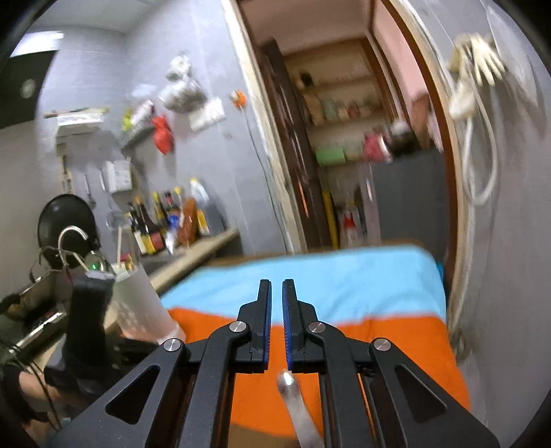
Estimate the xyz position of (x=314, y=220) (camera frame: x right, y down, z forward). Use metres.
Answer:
(0.309, -0.072, 1.559)

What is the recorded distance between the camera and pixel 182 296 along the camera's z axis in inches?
15.05

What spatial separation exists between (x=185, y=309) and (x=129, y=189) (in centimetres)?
84.0

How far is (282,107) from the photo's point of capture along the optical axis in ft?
4.576

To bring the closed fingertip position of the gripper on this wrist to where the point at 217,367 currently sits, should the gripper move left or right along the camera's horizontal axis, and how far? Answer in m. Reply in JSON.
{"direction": "left", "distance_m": 0.020}

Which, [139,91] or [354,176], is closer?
[139,91]

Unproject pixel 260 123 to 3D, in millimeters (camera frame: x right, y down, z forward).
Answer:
(-47, -393, 714)

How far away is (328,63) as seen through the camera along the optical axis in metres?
1.564

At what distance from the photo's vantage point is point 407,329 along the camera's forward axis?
19.0 cm

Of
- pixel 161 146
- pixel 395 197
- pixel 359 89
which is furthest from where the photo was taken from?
pixel 359 89

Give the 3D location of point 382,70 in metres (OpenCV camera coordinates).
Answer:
(0.980, -1.432, 1.308)

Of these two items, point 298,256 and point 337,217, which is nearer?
point 298,256

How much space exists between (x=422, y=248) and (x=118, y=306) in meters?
0.507

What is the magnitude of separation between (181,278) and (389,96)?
2.023 meters

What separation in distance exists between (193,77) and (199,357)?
102.4 centimetres

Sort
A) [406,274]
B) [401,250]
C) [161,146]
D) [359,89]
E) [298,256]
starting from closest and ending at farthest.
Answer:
[406,274]
[401,250]
[298,256]
[161,146]
[359,89]

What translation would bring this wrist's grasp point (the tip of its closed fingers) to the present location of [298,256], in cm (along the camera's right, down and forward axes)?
(4.6, 1.5, 27.5)

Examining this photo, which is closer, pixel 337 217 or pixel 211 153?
pixel 211 153

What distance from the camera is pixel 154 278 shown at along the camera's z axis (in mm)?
553

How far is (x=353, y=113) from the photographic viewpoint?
1.642m

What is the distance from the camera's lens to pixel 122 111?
2.747 feet

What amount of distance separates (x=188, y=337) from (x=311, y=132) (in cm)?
200.8

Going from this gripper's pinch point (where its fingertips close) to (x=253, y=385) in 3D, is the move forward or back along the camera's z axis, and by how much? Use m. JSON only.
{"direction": "forward", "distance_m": 0.047}

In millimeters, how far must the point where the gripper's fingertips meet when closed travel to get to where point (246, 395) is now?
137

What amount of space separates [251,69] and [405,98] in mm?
1326

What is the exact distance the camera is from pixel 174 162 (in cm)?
88.5

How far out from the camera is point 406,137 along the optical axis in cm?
93.8
